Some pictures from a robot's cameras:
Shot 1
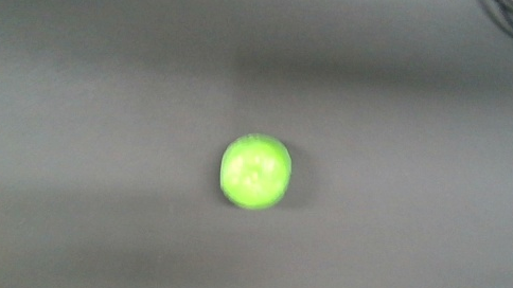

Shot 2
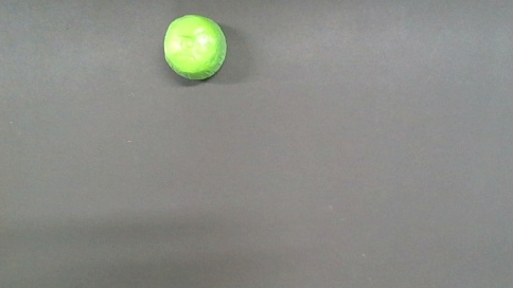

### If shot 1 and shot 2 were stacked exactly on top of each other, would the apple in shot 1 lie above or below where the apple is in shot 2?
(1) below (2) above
1

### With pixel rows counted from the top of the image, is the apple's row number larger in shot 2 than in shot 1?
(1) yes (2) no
2

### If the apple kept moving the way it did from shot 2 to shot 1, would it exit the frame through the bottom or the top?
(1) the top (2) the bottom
2

